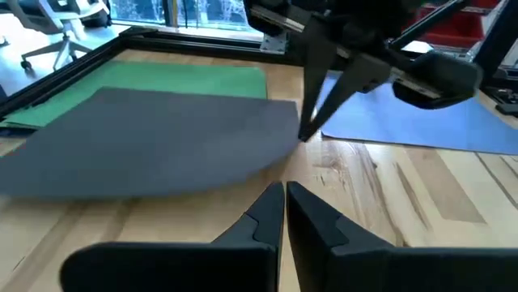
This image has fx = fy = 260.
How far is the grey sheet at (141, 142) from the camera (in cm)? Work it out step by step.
Real span ≈ 31.1 cm
Edges: (25, 142), (297, 142)
Apparent span = 297 − 25 = 272 px
Depth = focal length × real span / apparent span = 260 × 31.1 / 272 = 29.7 cm
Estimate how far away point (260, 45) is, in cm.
57.3
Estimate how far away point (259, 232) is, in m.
0.063
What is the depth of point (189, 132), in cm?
32.8
